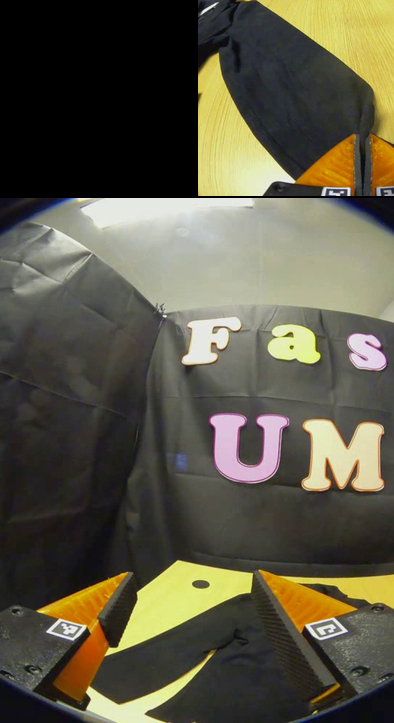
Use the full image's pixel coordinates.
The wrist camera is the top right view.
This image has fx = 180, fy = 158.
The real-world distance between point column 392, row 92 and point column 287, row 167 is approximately 131 mm.
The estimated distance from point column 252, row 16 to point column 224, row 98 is 213 mm.
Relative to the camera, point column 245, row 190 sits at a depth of 140 mm.
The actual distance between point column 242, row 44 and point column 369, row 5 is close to 257 mm.
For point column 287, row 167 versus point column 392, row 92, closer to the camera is point column 287, row 167.
